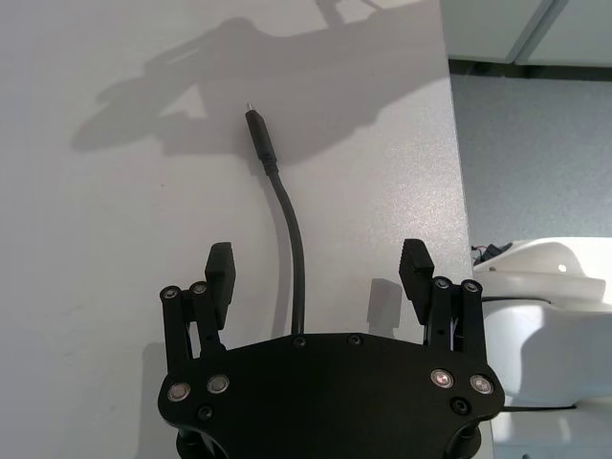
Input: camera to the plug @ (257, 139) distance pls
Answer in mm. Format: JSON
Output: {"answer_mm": 223}
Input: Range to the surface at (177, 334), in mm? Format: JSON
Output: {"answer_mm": 134}
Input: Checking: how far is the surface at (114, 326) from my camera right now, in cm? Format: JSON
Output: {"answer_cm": 18.8}
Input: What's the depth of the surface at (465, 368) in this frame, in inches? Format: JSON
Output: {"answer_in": 4.2}
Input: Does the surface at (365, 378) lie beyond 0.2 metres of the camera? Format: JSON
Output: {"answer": false}
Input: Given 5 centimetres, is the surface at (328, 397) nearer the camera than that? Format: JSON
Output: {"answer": false}
